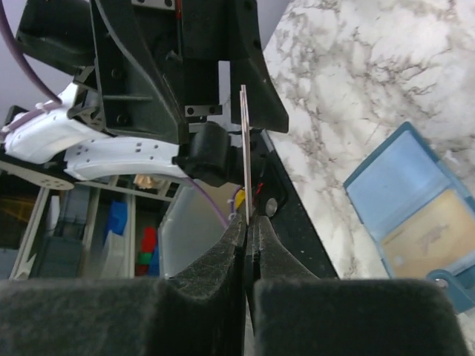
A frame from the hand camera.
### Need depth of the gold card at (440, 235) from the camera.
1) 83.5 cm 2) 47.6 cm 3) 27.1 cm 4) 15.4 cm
3

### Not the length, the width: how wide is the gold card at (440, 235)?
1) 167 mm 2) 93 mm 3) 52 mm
3

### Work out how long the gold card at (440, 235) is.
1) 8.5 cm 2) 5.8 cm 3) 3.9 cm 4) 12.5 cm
1

